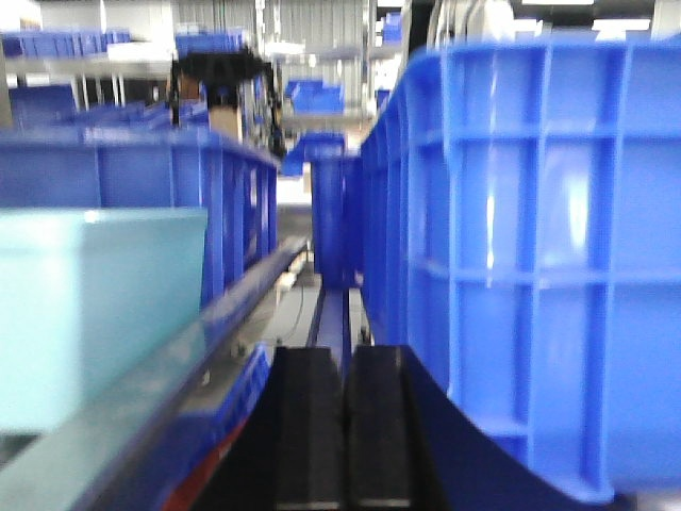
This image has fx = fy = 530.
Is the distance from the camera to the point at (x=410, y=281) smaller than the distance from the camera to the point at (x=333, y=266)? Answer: yep
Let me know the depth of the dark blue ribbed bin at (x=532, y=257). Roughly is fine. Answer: roughly 20 cm
